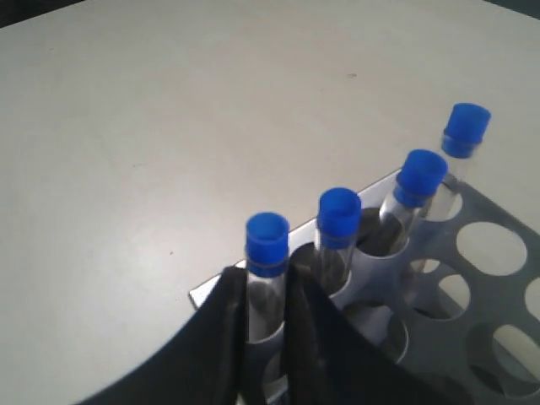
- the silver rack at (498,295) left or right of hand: Right.
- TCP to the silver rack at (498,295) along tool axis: 0.7 centimeters.
